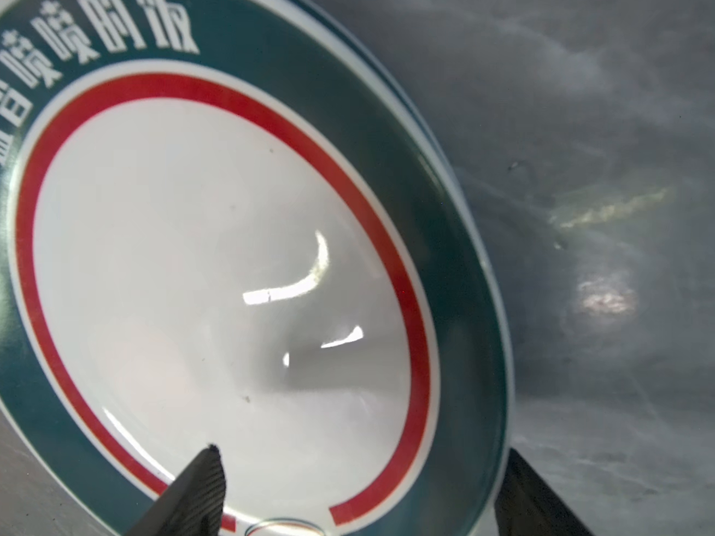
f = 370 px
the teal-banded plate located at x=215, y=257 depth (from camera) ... 0.108 m
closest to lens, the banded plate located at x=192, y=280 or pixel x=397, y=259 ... Pixel x=397, y=259
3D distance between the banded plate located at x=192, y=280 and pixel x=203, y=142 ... 0.041 m
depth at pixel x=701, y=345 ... 0.091 m
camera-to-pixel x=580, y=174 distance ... 0.086 m
